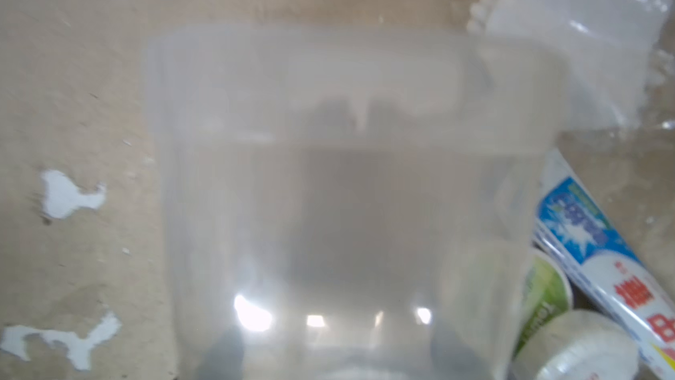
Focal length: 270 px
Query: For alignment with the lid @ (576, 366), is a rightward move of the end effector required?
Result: Yes.
